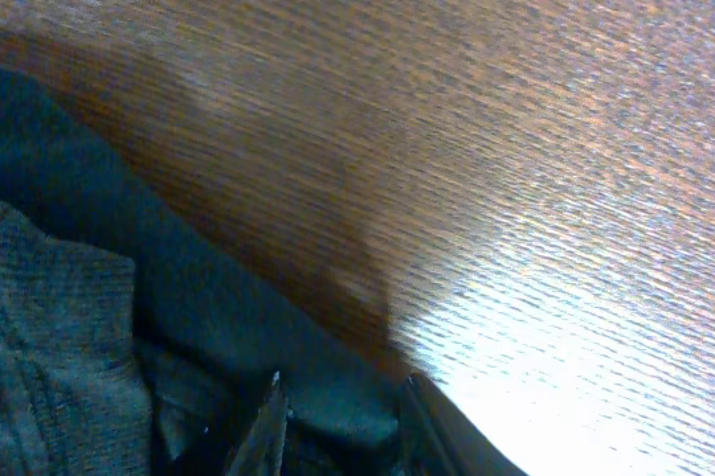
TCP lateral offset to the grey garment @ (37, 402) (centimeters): left 7
